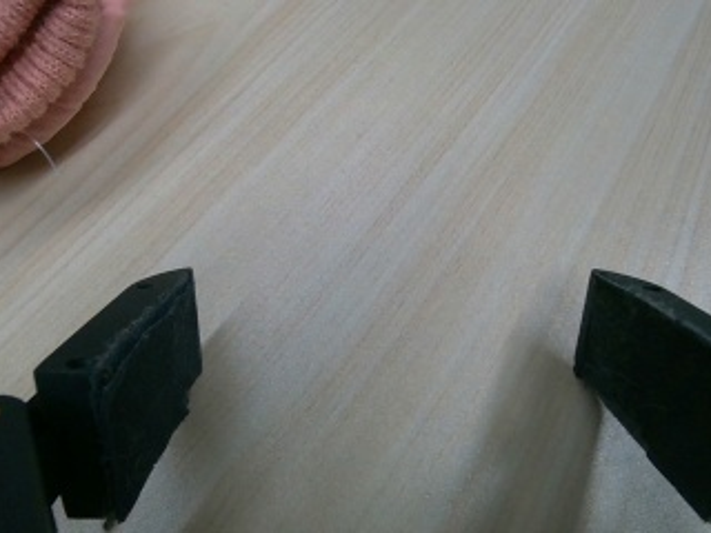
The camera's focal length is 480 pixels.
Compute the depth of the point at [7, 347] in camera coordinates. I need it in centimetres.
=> Roughly 10.4 centimetres from the viewpoint.
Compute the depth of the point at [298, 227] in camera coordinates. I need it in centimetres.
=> Estimated at 12.0 centimetres.
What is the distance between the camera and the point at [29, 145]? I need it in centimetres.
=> Somewhere near 11.5 centimetres.
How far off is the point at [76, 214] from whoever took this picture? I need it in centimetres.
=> The point at [76, 214] sits about 12.1 centimetres away.
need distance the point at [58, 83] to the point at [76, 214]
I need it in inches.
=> About 1.3 inches.
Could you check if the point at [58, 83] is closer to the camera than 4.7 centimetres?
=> No.
